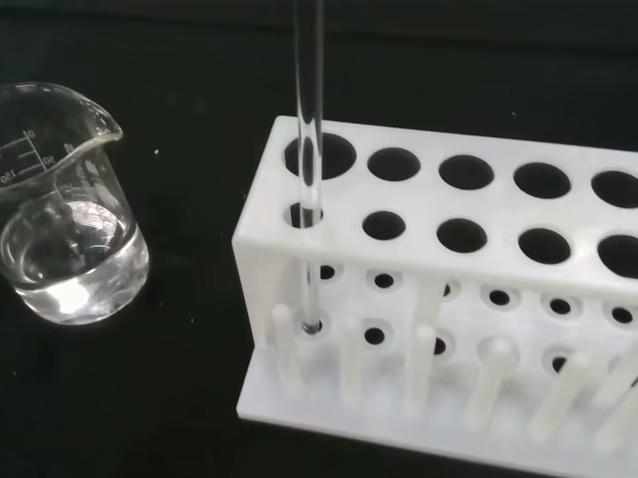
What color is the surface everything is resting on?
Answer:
Black
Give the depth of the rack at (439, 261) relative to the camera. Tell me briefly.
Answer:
Maybe 8.3 inches.
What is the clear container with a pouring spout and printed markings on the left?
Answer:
A glass beaker
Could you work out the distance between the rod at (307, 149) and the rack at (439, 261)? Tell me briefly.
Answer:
Somewhere around 2.3 inches.
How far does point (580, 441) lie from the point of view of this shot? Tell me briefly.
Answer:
Roughly 10.0 inches.
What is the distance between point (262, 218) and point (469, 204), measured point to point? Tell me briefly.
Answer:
approx 3.1 inches
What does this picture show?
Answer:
A thin clear rod or tube stands in a hole of a white test tube rack, beside a beaker of clear liquid on a dark surface.
